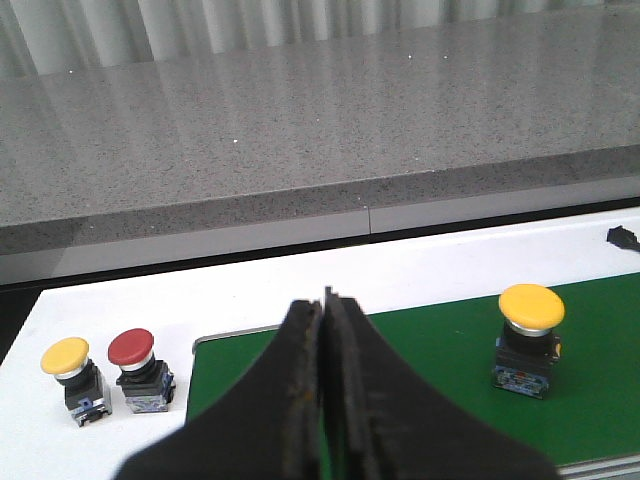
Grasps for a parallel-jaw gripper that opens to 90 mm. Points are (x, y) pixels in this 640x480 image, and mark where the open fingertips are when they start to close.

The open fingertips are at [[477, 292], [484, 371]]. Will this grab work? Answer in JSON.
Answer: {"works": false, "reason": "slips"}

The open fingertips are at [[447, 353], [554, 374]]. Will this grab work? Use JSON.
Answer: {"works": false, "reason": "slips"}

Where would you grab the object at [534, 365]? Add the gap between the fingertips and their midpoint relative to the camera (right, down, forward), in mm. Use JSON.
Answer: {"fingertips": [[480, 322], [576, 344]], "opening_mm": 60, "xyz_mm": [139, 78, 332]}

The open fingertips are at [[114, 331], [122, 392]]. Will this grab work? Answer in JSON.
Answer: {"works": false, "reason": "slips"}

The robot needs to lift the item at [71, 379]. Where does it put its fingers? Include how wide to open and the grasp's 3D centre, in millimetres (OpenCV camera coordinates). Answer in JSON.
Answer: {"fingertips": [[43, 397], [110, 355]], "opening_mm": 60, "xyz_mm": [-215, 140, 438]}

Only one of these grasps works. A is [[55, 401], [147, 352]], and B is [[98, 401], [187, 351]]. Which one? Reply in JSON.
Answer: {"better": "B", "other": "finger_hits_object"}

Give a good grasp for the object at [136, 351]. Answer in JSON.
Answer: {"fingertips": [[109, 367], [171, 367]]}

